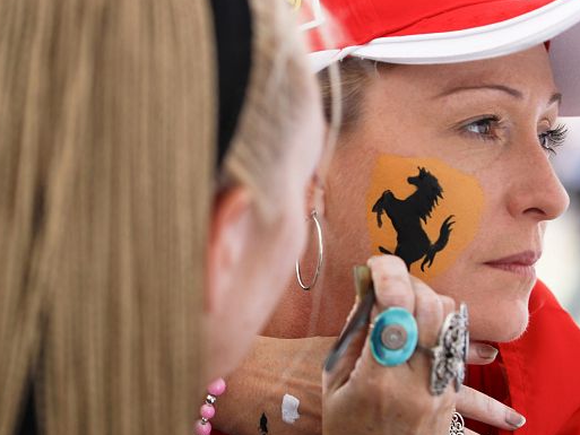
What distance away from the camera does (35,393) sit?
2.44 ft

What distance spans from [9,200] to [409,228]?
31.3 inches

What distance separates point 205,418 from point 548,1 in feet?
2.65

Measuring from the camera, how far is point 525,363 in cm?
152

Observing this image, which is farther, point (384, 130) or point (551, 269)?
point (551, 269)

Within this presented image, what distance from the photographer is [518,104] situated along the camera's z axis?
1422 millimetres

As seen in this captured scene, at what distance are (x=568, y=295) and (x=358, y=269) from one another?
283 inches

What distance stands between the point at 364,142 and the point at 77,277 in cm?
77

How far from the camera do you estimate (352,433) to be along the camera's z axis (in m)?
1.24

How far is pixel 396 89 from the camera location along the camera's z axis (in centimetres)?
141

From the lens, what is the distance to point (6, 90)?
2.33 ft

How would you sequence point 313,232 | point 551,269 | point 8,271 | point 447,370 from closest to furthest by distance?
point 8,271 < point 447,370 < point 313,232 < point 551,269

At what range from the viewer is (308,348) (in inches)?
56.7

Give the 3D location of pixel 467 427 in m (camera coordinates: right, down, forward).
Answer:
(0.28, 0.33, 1.50)

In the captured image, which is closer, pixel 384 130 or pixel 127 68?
pixel 127 68

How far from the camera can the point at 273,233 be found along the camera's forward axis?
850mm

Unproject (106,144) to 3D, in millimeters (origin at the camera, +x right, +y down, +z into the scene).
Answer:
(-140, -56, 714)

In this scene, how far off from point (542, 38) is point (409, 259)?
370 millimetres

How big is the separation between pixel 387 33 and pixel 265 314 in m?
0.64

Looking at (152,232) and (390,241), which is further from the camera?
(390,241)

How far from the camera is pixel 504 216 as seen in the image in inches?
55.7

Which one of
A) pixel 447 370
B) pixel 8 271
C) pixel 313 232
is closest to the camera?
pixel 8 271

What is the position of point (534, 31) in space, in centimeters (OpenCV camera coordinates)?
(34, -26, 132)
